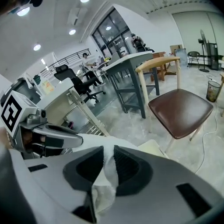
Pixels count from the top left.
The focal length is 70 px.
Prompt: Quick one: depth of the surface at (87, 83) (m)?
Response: 1.126

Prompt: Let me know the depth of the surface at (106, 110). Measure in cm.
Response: 99.4

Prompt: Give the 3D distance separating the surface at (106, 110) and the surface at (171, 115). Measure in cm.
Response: 81.0

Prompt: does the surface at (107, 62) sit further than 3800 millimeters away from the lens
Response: no

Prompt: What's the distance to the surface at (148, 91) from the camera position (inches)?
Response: 40.0

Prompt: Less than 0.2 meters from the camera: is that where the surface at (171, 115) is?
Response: no

